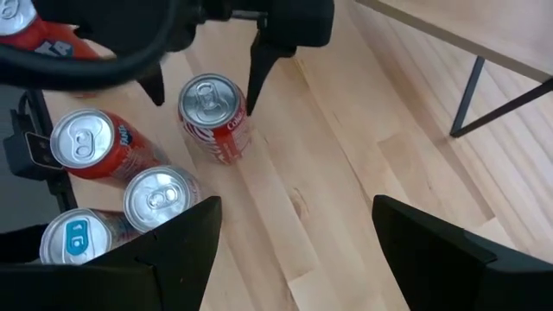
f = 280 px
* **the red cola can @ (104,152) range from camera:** 24.0 cm
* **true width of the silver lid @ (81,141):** 5.3 cm
